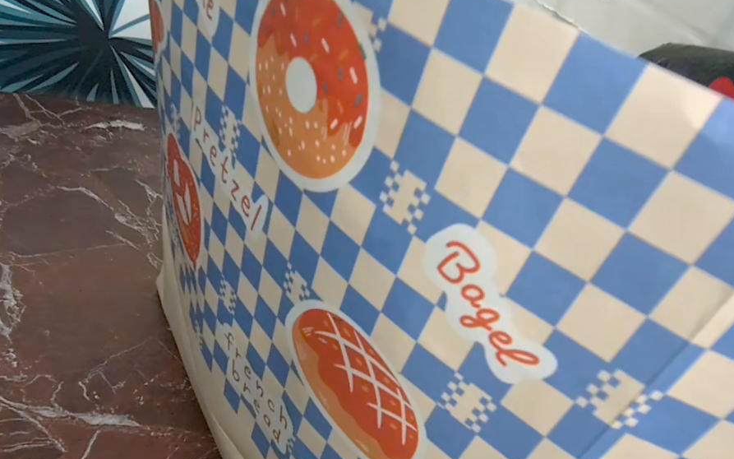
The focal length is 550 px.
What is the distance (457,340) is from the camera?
13.5 centimetres

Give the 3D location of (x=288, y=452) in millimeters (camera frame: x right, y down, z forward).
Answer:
(-32, 82, 207)

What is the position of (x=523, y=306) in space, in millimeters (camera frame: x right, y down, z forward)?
(33, 16, 124)

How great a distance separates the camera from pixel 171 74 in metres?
0.207

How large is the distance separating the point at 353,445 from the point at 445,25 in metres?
0.119

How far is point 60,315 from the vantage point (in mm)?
349

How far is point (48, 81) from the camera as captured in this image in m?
0.564

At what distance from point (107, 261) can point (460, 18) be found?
365mm

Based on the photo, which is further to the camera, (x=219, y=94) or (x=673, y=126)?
(x=219, y=94)

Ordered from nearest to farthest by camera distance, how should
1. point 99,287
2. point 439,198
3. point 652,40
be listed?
point 439,198, point 652,40, point 99,287

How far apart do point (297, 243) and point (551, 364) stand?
77 mm

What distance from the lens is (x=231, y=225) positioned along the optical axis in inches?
7.65

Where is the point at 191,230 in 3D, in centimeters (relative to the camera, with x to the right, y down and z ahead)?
(-7.5, 0.1, 22.9)

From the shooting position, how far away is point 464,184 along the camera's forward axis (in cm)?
12.2

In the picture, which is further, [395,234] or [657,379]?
[395,234]

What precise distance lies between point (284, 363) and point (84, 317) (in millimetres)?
232

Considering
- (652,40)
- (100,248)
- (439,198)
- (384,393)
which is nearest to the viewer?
(439,198)

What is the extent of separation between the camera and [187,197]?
0.225 metres

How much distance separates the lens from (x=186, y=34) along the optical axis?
18.7 centimetres

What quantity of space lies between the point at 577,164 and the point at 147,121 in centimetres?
52.9

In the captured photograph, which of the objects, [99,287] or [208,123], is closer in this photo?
[208,123]

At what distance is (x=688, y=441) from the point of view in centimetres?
11.9
